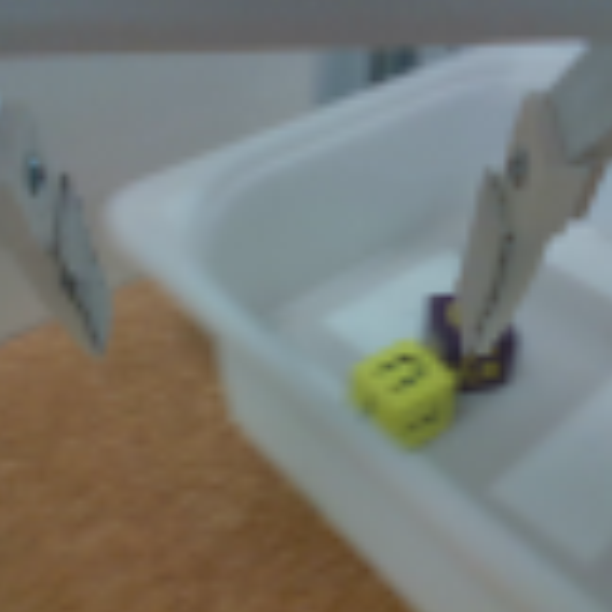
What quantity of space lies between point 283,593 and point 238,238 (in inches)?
6.52

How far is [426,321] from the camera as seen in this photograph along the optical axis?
1.255 feet

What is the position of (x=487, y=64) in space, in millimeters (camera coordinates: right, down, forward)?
(101, -135, 447)

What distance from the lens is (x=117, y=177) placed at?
1.354ft

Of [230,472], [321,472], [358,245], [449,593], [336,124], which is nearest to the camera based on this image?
[449,593]

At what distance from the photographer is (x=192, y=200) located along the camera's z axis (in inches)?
13.86

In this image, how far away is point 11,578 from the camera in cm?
31.4

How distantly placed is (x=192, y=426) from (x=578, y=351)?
0.20 m

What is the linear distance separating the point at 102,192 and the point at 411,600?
0.820 feet

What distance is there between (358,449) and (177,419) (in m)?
0.15

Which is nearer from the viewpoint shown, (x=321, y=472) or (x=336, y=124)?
(x=321, y=472)

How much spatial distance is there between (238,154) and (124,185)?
7.6cm

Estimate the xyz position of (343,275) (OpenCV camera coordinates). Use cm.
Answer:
(2.2, -1.7, 45.5)

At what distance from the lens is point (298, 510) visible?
1.116 feet

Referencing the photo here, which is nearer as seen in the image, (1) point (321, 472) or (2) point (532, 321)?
(1) point (321, 472)

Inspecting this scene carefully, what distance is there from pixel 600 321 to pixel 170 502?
24.2 cm

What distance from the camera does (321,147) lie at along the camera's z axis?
1.308 feet

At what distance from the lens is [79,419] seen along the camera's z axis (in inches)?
14.78

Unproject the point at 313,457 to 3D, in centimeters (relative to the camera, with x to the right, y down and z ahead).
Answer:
(0.3, 6.0, 31.3)

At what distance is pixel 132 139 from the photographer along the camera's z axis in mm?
406

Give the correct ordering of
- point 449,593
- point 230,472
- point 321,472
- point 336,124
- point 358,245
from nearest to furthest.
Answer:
1. point 449,593
2. point 321,472
3. point 230,472
4. point 336,124
5. point 358,245

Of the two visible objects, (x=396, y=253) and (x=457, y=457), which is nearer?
(x=457, y=457)

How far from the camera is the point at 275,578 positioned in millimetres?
316
